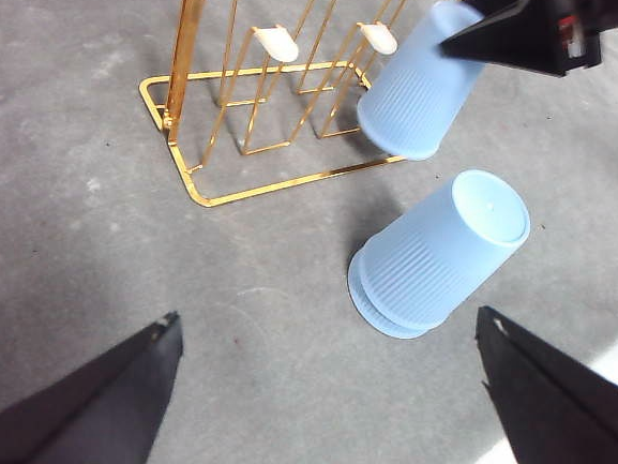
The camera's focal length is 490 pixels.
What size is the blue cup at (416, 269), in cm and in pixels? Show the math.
True span ≈ 14.2 cm
Edges: (366, 319), (504, 183)
Span in pixels = √((504 - 366)² + (319 - 183)²) = 194 px
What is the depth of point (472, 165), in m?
0.525
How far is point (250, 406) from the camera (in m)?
0.310
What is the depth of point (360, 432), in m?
0.329
